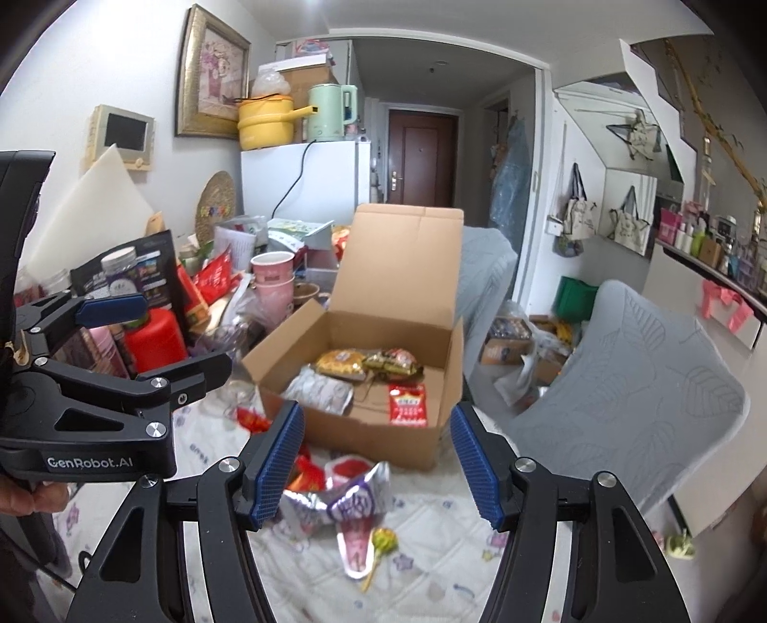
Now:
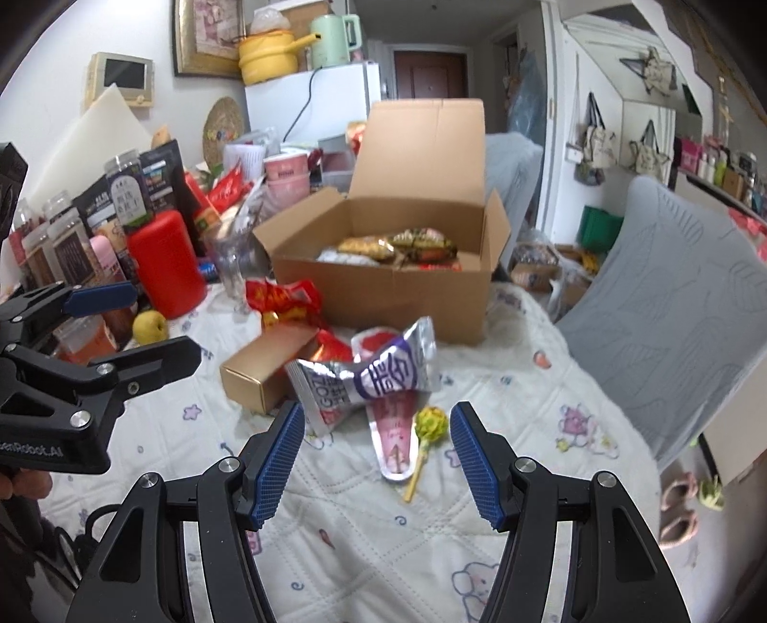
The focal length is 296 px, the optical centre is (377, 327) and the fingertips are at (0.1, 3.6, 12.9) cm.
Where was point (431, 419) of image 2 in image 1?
[382, 538]
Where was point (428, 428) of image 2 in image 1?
[380, 544]
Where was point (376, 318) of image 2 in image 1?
[345, 447]
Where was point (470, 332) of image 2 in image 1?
[423, 460]
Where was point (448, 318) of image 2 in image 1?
[406, 449]
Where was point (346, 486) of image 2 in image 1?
[320, 580]
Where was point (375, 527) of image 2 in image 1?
[341, 609]
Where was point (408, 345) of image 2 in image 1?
[368, 485]
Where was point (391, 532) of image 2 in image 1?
[352, 612]
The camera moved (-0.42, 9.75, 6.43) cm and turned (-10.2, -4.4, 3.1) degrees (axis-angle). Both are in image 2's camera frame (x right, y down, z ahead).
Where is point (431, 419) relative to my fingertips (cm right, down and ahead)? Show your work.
In image 1: (382, 538)
Lens distortion: too large to triangulate
Estimated depth: about 21.4 cm
Right of the camera: about 4.0 cm
Down from the camera: about 7.0 cm
From the fingertips = (right, down, depth) - fingertips = (4.0, 7.0, 21.4) - (0.1, 3.6, 12.9) = (3.9, 3.4, 8.5) cm
If I closed now, would that point be between the fingertips? no
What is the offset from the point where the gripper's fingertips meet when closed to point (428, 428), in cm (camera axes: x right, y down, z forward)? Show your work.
In image 1: (380, 544)
Lens distortion: too large to triangulate
Estimated depth: about 21.2 cm
Right of the camera: about 3.8 cm
Down from the camera: about 7.7 cm
From the fingertips = (right, down, depth) - fingertips = (3.8, 7.7, 21.2) - (0.1, 3.6, 12.9) = (3.7, 4.1, 8.3) cm
If I closed now, would that point be between the fingertips? no
